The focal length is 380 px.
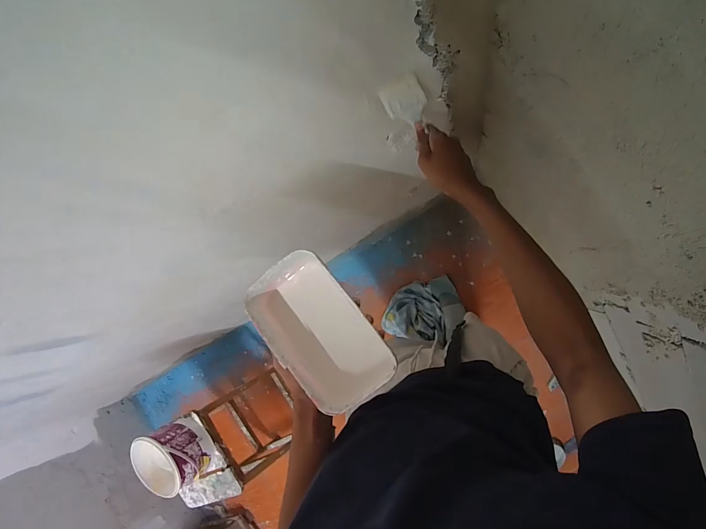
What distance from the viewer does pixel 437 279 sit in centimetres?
148.2

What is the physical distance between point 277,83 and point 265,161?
6.82 inches

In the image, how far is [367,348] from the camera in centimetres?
43.3

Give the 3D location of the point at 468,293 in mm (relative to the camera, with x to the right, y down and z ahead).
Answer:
(451, 111, 1419)

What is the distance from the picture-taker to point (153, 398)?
1855 mm

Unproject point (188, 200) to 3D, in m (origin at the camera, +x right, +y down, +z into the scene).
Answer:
(-0.240, -0.097, 0.509)

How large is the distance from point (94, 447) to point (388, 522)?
2.023 meters

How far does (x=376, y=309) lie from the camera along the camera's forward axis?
1522mm

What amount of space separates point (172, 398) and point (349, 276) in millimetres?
1255

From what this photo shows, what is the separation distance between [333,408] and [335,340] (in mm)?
93

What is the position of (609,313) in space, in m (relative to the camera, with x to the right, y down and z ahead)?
(0.707, 0.123, 0.859)

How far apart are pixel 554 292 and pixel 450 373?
0.187m

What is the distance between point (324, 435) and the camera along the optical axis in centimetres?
46.3

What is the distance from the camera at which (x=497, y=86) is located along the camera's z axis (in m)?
0.645

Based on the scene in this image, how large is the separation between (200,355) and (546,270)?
177.2 cm

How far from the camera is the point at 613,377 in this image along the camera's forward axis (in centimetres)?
30.0

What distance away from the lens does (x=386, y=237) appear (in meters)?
1.539

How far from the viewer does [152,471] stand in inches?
33.79
